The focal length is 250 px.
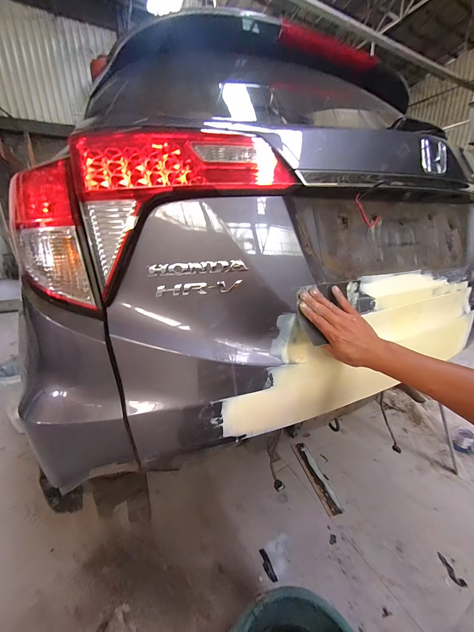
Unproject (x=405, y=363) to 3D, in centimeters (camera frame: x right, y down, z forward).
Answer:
(26.8, 7.6, 39.5)

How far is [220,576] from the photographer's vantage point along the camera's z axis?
746 mm

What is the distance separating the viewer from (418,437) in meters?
1.221

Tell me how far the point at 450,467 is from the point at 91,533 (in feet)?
4.640

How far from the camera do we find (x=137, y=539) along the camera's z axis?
0.819 meters

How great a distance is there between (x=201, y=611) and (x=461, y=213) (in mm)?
1289

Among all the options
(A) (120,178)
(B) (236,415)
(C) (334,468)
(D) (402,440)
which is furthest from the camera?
(D) (402,440)

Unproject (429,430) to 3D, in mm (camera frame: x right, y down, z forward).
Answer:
(978, 582, 1262)

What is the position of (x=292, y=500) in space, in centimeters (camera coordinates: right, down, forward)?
(21.4, 70.6, 94.9)

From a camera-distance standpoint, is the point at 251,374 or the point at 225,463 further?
the point at 225,463

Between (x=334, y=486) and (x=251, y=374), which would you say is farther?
(x=334, y=486)

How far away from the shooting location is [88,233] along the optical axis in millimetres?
368

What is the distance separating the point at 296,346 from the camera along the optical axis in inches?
18.35

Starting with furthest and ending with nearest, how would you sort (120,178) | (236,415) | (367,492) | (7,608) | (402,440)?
(402,440), (367,492), (7,608), (236,415), (120,178)

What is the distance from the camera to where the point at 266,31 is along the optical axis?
0.718m

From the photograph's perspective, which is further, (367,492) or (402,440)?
(402,440)

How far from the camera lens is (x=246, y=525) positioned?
87.8 centimetres

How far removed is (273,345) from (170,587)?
82.6 centimetres

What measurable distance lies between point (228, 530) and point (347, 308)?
0.889 m

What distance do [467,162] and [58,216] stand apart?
0.979 m

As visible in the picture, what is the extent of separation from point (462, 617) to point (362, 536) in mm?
256

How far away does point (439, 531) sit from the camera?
84.0 centimetres

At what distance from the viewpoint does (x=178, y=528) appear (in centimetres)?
85.2
